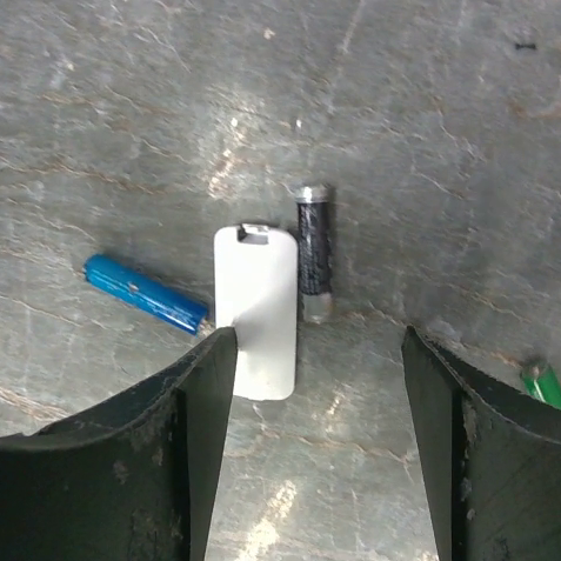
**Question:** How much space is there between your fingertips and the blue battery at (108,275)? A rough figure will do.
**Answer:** 7 cm

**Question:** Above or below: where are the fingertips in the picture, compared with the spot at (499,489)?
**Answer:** above

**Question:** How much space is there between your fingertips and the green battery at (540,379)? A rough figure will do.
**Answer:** 7 cm

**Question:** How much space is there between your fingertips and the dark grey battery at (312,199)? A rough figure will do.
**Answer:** 4 cm

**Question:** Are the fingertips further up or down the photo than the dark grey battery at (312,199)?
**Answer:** down

